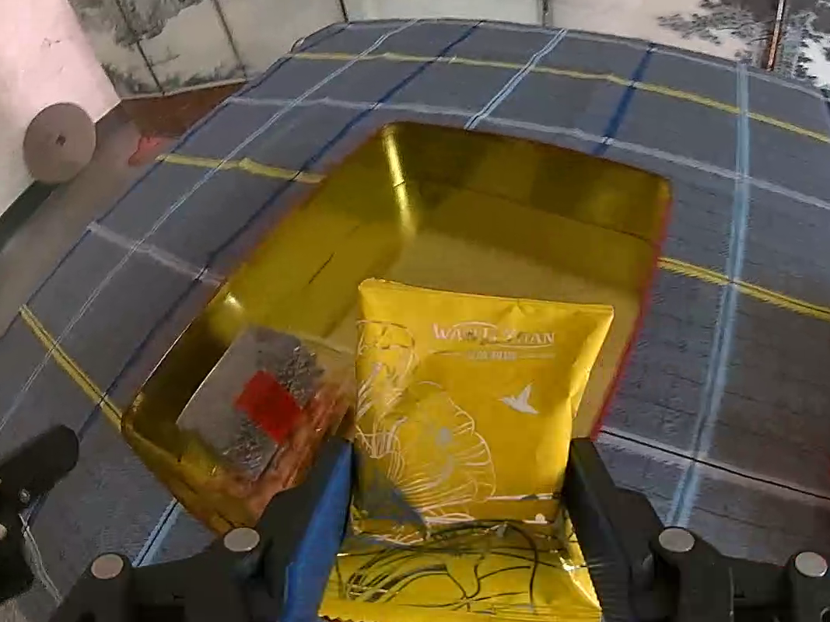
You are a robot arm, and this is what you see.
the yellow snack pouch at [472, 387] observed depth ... 11.3 cm.
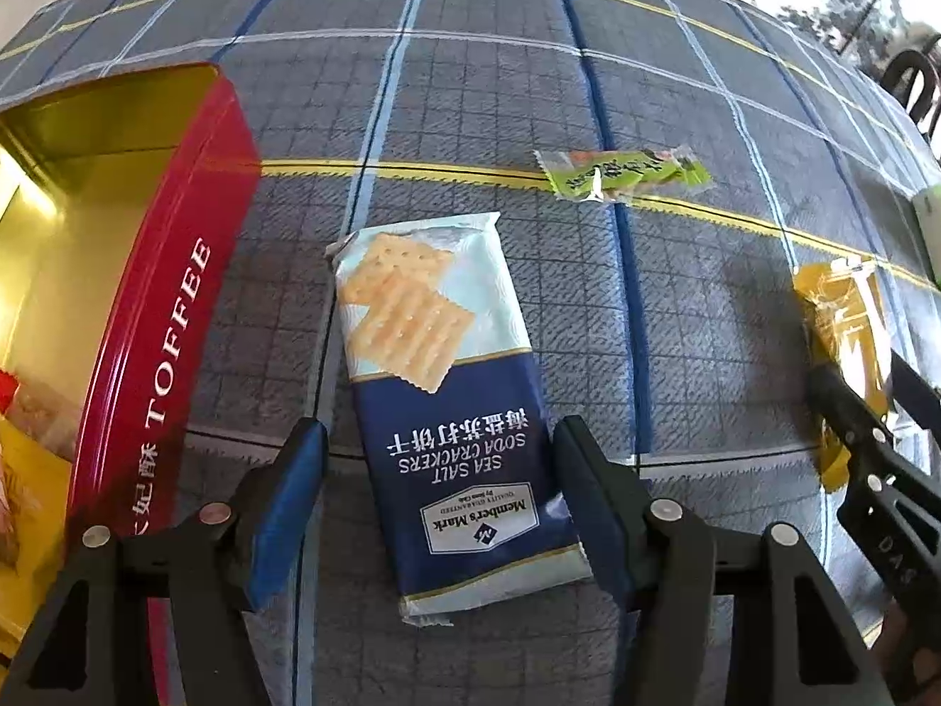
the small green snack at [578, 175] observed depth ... 15.8 cm.
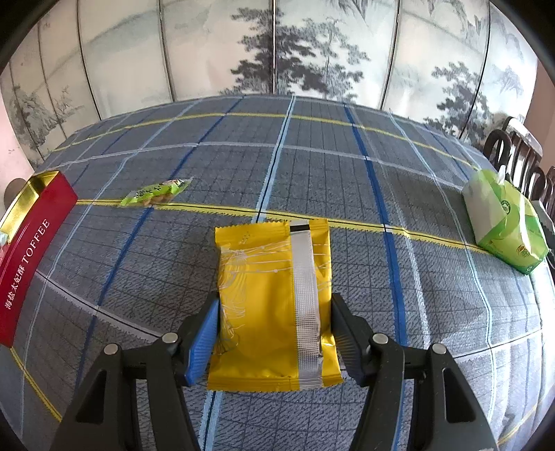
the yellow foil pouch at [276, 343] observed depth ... 9.6 cm.
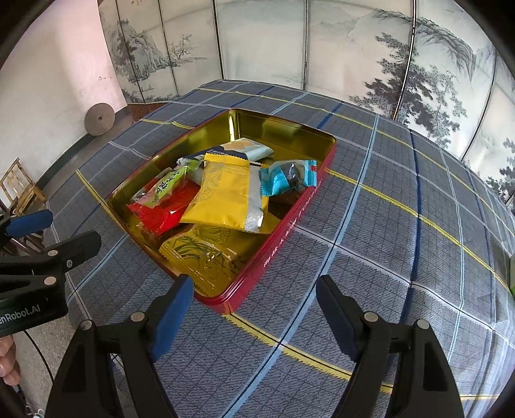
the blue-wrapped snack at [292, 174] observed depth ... 17.2 cm.
